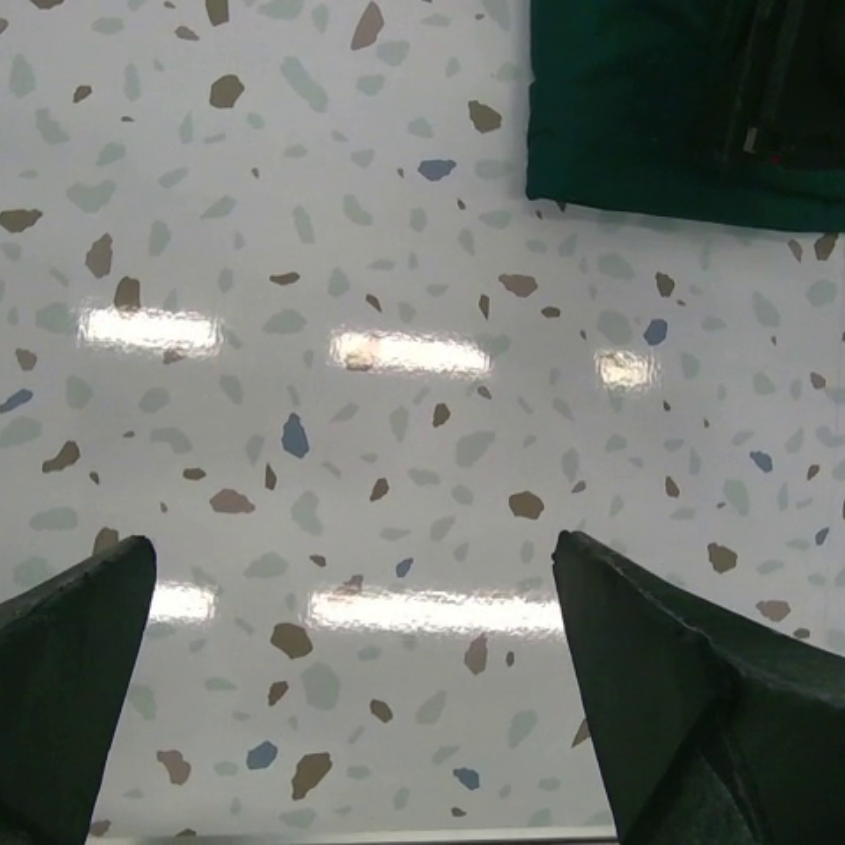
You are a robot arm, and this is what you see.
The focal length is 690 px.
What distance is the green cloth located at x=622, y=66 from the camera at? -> 33.5 centimetres
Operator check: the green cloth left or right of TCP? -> Right
